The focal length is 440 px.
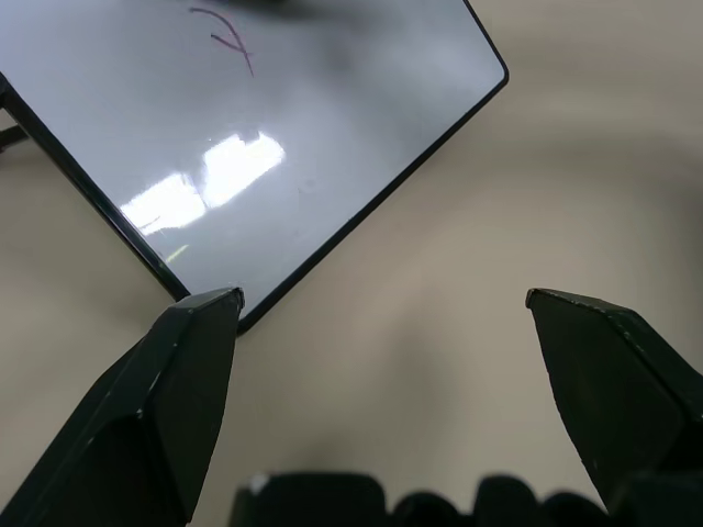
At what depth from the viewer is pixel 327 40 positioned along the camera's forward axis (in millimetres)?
220

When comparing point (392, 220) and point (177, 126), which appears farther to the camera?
point (392, 220)

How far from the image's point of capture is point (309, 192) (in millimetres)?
195

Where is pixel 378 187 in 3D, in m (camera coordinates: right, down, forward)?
(0.013, -0.040, 0.219)

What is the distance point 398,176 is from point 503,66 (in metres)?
0.154

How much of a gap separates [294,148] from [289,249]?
0.048 metres

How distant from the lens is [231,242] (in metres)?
0.170

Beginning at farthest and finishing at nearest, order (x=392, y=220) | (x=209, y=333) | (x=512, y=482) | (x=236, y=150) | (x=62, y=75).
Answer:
(x=392, y=220), (x=236, y=150), (x=62, y=75), (x=209, y=333), (x=512, y=482)

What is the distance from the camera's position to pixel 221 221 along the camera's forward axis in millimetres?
169

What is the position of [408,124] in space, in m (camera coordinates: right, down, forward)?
(0.031, -0.079, 0.242)

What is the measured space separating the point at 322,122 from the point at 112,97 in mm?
90

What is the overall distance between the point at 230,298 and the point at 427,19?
0.834 feet

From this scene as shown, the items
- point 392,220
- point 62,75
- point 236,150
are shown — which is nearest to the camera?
point 62,75

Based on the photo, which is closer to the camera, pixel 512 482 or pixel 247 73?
pixel 512 482

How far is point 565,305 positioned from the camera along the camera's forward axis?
8.7 cm

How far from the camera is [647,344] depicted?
6.8cm

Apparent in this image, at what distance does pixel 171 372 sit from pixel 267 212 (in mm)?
123

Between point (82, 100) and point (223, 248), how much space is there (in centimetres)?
7.0

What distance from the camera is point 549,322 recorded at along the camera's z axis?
0.094 meters

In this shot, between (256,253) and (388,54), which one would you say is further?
(388,54)

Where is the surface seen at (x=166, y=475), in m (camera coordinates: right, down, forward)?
(-0.027, 0.031, 0.063)

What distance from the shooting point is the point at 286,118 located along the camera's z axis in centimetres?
19.6

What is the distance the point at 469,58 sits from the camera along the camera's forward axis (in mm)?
291
